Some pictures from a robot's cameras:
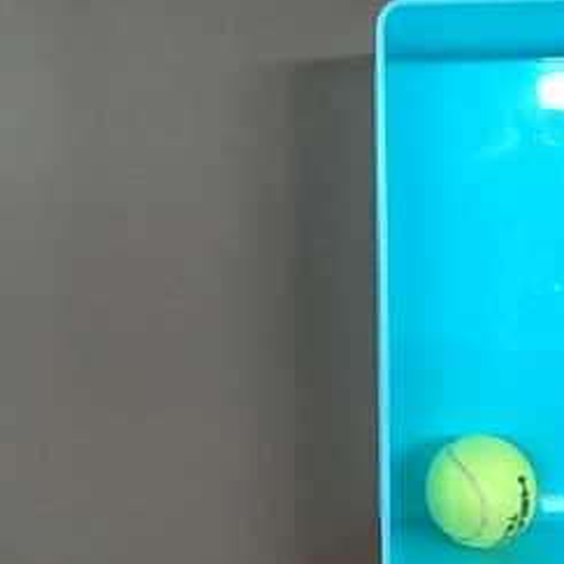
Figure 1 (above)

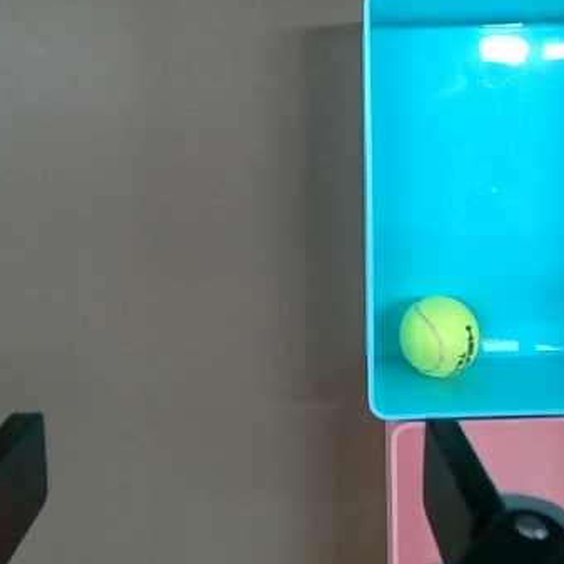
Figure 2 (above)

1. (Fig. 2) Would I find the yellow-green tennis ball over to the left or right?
right
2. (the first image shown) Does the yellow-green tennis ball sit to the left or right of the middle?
right
